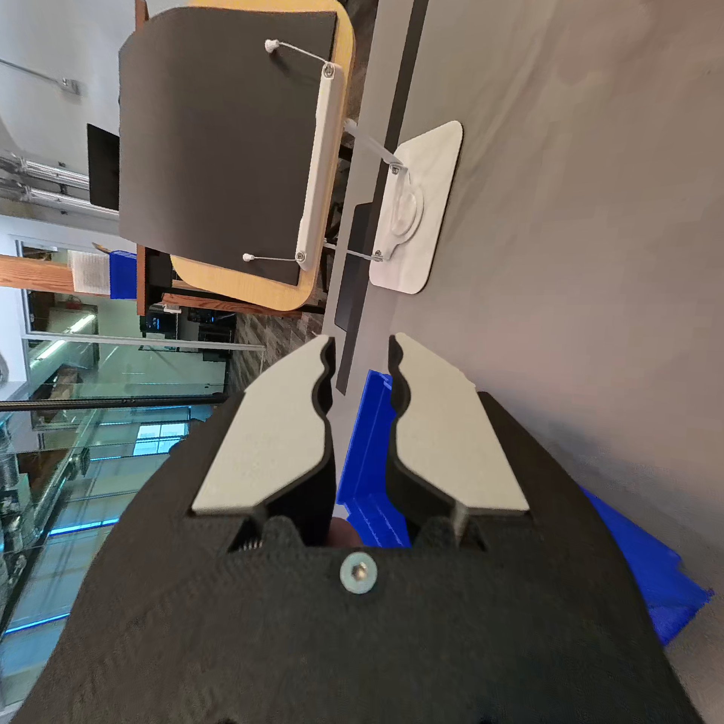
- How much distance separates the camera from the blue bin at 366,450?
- 16.4 inches
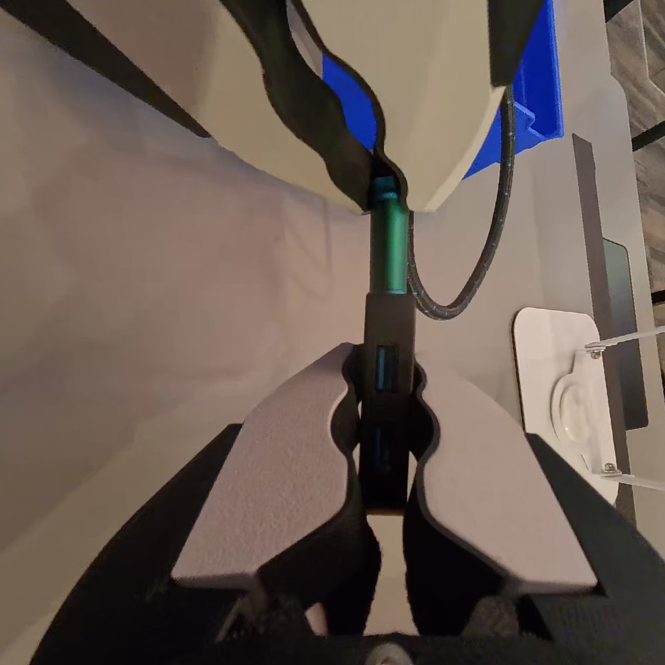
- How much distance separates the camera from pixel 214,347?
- 9.9 inches
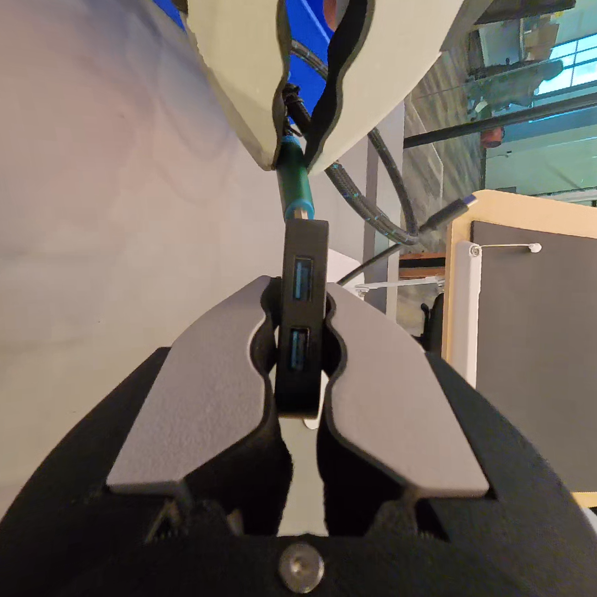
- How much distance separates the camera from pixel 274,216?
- 15.3 inches
